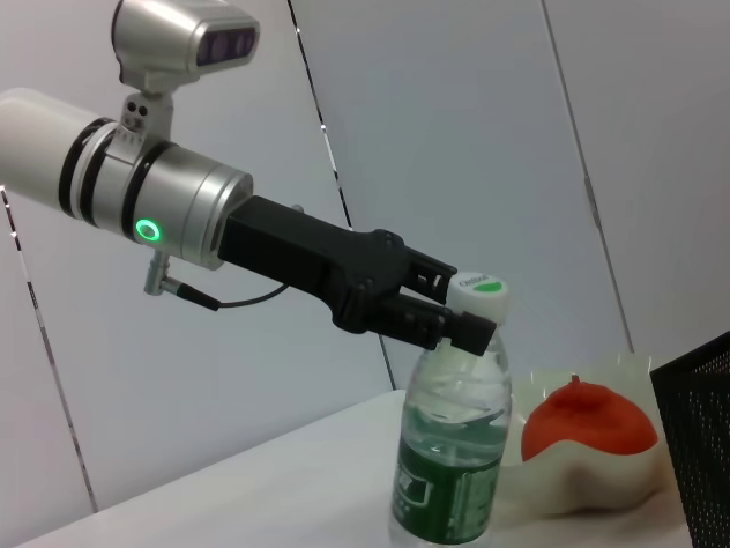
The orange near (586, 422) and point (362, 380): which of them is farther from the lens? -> Point (362, 380).
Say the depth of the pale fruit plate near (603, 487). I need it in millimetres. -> Approx. 432 mm.
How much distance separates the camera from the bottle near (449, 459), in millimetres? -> Approx. 373 mm.
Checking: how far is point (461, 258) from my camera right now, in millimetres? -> Approx. 801 mm.
